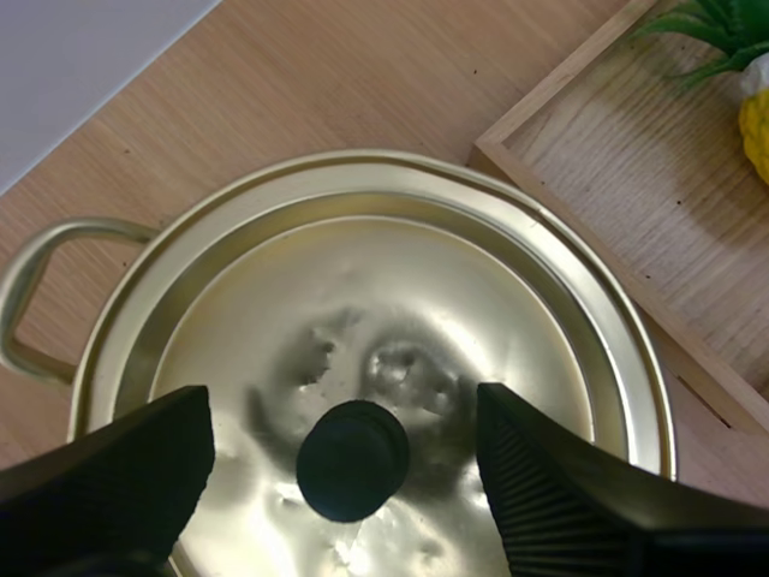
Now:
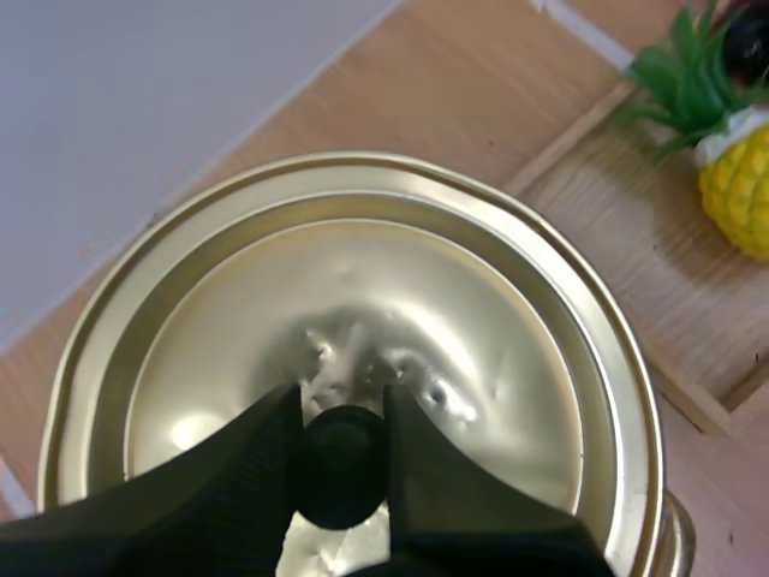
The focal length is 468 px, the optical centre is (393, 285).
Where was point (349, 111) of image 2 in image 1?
[291, 27]
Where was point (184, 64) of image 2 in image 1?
out of view
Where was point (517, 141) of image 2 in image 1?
[507, 67]
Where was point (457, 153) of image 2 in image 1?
[432, 82]
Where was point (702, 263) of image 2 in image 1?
[735, 222]
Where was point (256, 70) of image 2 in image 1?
out of view
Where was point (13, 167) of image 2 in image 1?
out of view
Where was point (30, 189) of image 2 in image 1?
out of view
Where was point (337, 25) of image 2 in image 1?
out of view
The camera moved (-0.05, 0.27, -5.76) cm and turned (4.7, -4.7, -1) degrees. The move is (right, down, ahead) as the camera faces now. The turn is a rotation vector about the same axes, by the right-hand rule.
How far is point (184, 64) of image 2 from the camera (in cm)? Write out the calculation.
Match in image 1: out of view, so can't triangulate
Depth ≈ 32.8 cm
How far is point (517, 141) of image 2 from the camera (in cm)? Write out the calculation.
Match in image 1: (507, 67)
Lens distortion: small
Without the rotation = (507, 67) rotated by (-4.7, 4.7, 1) degrees = (547, 110)
Shift in y = 110 - 141 = -31 px
Pixels from centre = 110 - 285 = -175 px
Depth = (focal length × move down - pixels from centre × move ahead) / shift = (468 × 0.27 - (-175) × (-5.76)) / (-31) = (126.36 - 1008) / (-31) = -881.64 / (-31) = 28.4 cm
